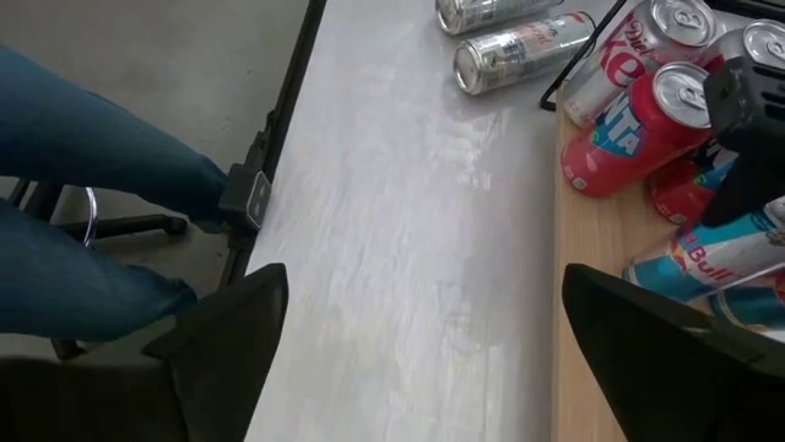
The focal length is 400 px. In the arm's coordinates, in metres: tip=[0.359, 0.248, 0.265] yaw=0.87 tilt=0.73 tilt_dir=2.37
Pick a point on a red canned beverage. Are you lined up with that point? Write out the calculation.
Red canned beverage: pixel (650, 127)
Where the gripper would land if lowered vertically: (383, 350)
Gap right in the picture ≈ 0.179 m
Gap up in the picture ≈ 0.139 m
Picture right, in the arm's axes = (cos(yaw), sin(yaw)) = (cos(0.87), sin(0.87)) = (0.645, 0.764)
Picture up, in the arm's axes = (-sin(yaw), cos(yaw)) = (-0.764, 0.645)
Move = gap right × picture right + gap up × picture up = 0.179 × (0.645, 0.764) + 0.139 × (-0.764, 0.645) = (0.009, 0.226) m
Goal = tip + move = (0.359, 0.248) + (0.009, 0.226) = (0.368, 0.474) m
Distance to move = √(0.009² + 0.226²) = 0.226 m
Lined up (within 0.02 m)? 0.226 ≥ 0.02, so no
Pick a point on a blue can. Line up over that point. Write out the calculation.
Blue can: pixel (709, 258)
Where the gripper would land if lowered vertically: (383, 350)
Gap right in the picture ≈ 0.224 m
Gap up in the picture ≈ 0.054 m
Picture right, in the arm's axes = (cos(yaw), sin(yaw)) = (cos(0.87), sin(0.87)) = (0.645, 0.764)
Picture up, in the arm's axes = (-sin(yaw), cos(yaw)) = (-0.764, 0.645)
Move = gap right × picture right + gap up × picture up = 0.224 × (0.645, 0.764) + 0.054 × (-0.764, 0.645) = (0.103, 0.206) m
Goal = tip + move = (0.359, 0.248) + (0.103, 0.206) = (0.462, 0.454) m
Distance to move = √(0.103² + 0.206²) = 0.230 m
Lined up already (within 0.02 m)? 0.230 ≥ 0.02, so no
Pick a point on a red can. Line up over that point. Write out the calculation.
Red can: pixel (685, 183)
Where the gripper would land if lowered vertically: (383, 350)
Gap right in the picture ≈ 0.255 m
Gap up in the picture ≈ 0.132 m
Picture right, in the arm's axes = (cos(yaw), sin(yaw)) = (cos(0.87), sin(0.87)) = (0.645, 0.764)
Picture up, in the arm's axes = (-sin(yaw), cos(yaw)) = (-0.764, 0.645)
Move = gap right × picture right + gap up × picture up = 0.255 × (0.645, 0.764) + 0.132 × (-0.764, 0.645) = (0.064, 0.280) m
Goal = tip + move = (0.359, 0.248) + (0.064, 0.280) = (0.423, 0.528) m
Distance to move = √(0.064² + 0.280²) = 0.287 m
Lined up already (within 0.02 m)? 0.287 ≥ 0.02, so no
